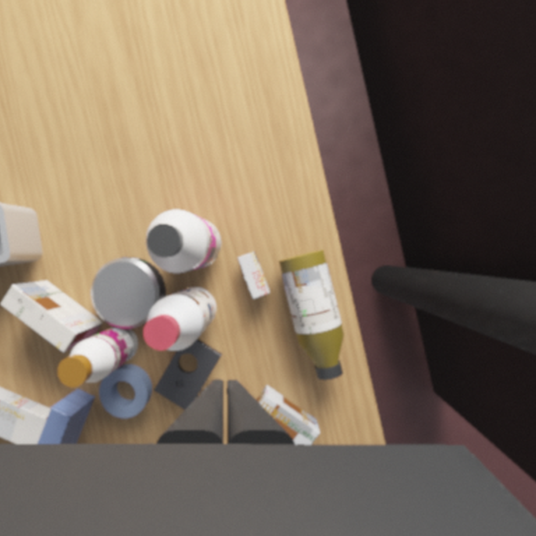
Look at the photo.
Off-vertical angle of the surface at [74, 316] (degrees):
0 degrees
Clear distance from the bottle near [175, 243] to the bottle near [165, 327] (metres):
0.023 metres
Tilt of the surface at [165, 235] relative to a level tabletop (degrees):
0 degrees
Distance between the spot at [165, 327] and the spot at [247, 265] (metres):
0.138 metres
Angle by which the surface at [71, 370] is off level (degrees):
0 degrees
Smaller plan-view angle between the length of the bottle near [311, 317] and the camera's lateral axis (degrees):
76 degrees
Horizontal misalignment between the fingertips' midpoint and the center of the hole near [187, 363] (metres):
0.127 metres
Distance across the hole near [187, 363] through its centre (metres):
0.026 metres
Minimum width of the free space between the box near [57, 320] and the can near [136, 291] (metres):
0.017 metres
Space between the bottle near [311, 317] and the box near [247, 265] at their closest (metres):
0.019 metres
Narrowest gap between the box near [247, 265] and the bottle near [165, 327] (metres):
0.049 metres
